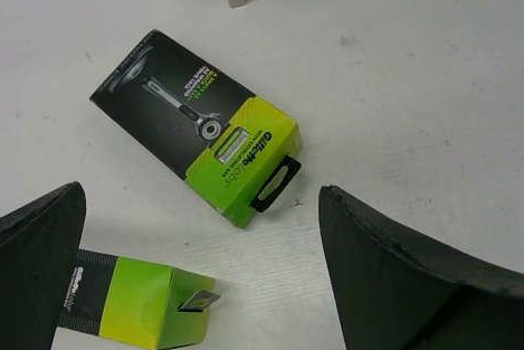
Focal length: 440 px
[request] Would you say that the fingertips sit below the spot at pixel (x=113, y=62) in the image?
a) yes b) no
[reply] a
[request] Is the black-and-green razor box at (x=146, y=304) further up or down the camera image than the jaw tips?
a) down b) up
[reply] a
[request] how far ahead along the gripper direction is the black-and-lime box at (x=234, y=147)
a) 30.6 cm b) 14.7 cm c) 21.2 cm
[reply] b
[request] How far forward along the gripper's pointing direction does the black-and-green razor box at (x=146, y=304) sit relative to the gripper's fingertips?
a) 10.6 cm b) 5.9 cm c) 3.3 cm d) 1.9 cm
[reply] d
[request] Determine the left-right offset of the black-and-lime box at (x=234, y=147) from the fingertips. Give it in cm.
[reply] 1.6 cm right.
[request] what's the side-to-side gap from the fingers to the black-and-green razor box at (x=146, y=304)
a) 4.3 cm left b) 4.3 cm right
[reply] a
